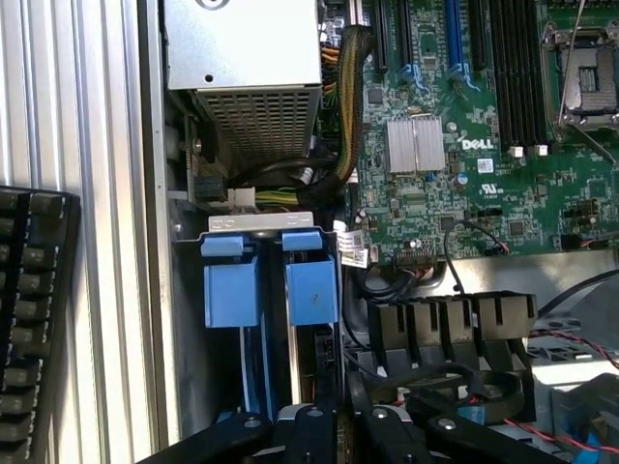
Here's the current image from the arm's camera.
(1) motherboard visible? True or false?
Solution: True
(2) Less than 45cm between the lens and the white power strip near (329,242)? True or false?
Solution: I can't answer that: there isn't a white power strip in the photo.
(3) Identify the one closer to the camera: pixel (411,231) or pixel (306,103).
Solution: Pixel (306,103) sits closer.
